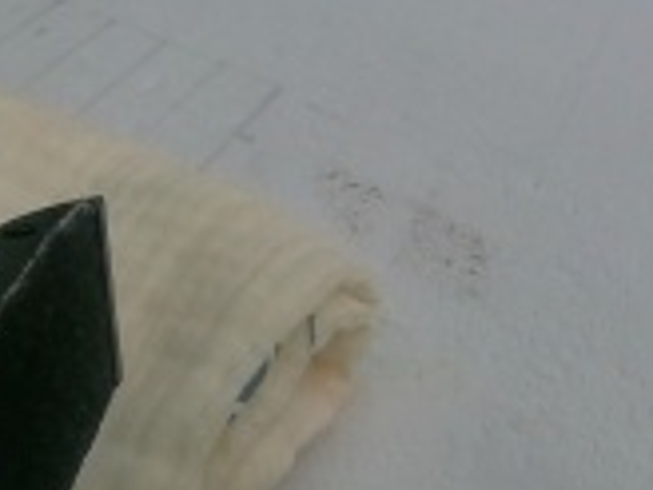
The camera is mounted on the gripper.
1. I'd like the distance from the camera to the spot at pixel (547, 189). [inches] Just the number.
9
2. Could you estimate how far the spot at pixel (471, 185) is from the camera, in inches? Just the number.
9
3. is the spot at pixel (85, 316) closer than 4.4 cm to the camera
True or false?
false
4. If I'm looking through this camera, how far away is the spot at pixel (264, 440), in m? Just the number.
0.17
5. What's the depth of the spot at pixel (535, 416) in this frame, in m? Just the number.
0.18
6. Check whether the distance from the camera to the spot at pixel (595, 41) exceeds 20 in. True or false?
false
